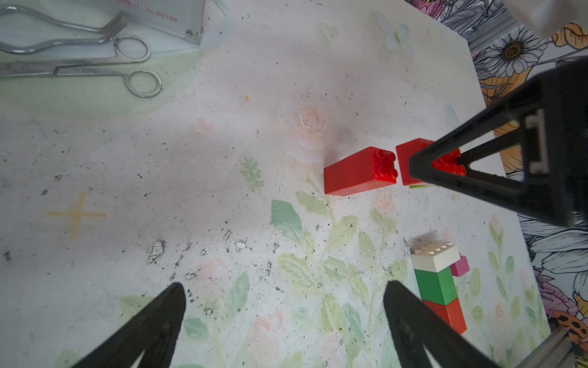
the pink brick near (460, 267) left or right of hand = right
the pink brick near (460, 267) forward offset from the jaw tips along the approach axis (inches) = 5.8
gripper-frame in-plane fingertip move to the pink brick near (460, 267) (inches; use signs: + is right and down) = 9.8, 6.0
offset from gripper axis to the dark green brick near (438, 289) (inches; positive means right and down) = 7.8, 6.2
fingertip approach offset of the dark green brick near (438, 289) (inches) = 4.7
